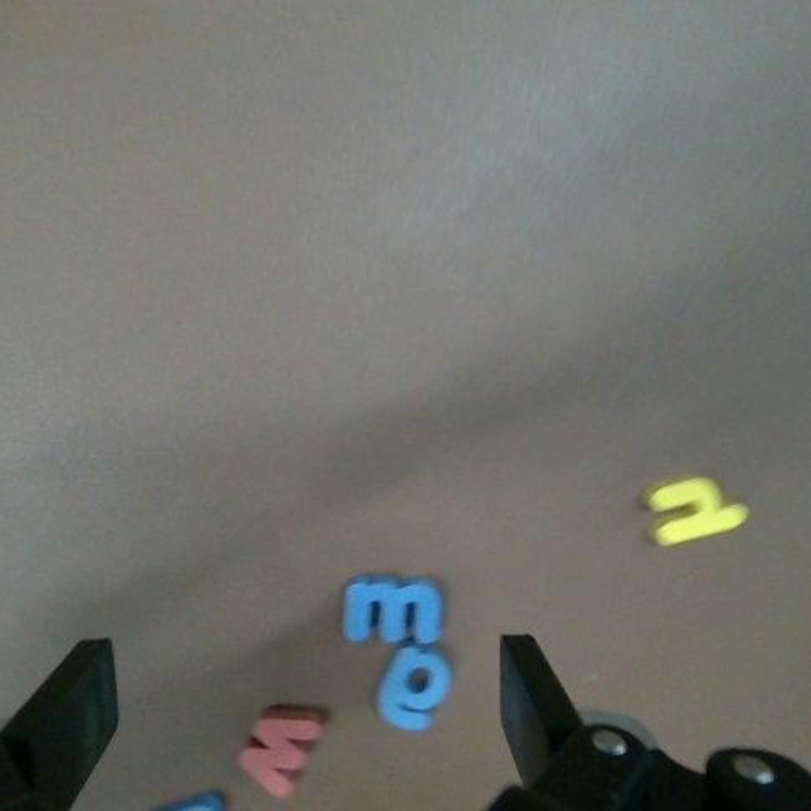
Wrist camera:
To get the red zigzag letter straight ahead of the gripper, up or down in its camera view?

Down.

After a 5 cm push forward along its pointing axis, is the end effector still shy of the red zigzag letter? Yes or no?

Yes.

